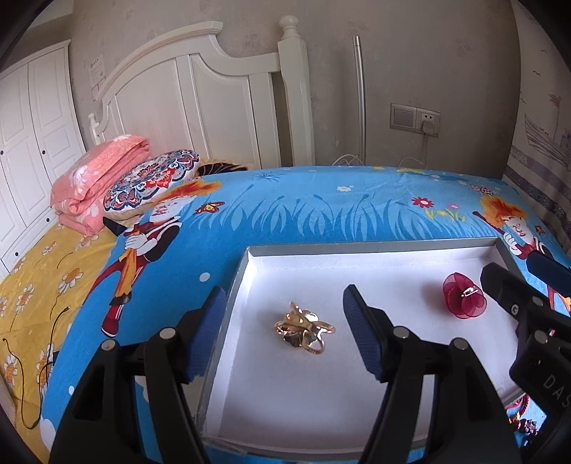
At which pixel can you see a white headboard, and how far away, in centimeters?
[200, 107], 71.4 centimeters

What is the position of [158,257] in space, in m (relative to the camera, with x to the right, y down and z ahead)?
(-0.164, 0.029, 0.253)

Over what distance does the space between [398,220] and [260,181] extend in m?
0.225

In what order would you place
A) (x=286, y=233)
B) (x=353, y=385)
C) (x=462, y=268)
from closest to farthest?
(x=353, y=385) → (x=462, y=268) → (x=286, y=233)

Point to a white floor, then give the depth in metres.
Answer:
[397, 294], 0.172 metres

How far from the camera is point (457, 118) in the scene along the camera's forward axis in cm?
47.4

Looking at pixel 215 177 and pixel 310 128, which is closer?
pixel 215 177

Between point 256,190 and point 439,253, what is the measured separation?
0.897 ft

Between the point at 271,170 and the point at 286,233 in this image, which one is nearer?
the point at 286,233

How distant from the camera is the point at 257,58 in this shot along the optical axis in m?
0.538

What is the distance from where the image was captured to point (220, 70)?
0.596 meters

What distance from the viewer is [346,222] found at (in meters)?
0.268

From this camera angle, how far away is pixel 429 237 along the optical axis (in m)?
0.228

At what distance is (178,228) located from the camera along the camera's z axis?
29.3cm

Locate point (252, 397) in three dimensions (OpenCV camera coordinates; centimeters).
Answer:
(-2.3, 11.5, 12.4)

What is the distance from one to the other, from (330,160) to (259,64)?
16.52 inches

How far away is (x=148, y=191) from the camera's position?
508mm

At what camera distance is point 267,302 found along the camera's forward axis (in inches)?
7.26

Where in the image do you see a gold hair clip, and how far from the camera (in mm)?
(304, 327), 150 mm

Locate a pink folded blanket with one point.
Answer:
(96, 178)

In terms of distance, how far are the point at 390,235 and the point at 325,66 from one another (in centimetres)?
61.2
